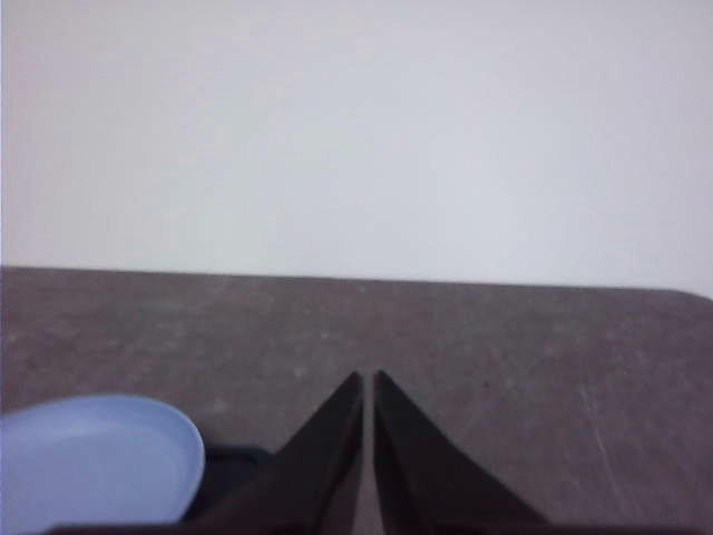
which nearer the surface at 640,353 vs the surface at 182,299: The surface at 640,353.
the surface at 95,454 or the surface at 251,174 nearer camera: The surface at 95,454.
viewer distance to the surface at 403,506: 7.7cm.
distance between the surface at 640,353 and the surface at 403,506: 58.6cm.
